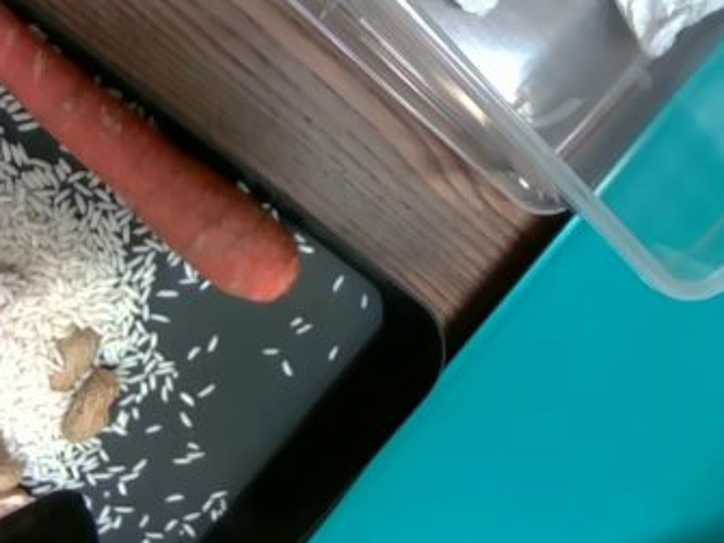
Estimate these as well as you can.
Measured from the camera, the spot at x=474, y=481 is 31.1 cm away.
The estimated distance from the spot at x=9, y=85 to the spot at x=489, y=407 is 21.1 cm.
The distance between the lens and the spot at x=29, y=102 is 20.9 cm.
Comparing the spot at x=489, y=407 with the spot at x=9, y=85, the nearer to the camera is the spot at x=9, y=85.
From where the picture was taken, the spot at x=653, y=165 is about 27.5 cm away.
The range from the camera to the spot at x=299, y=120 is 24.3 cm.
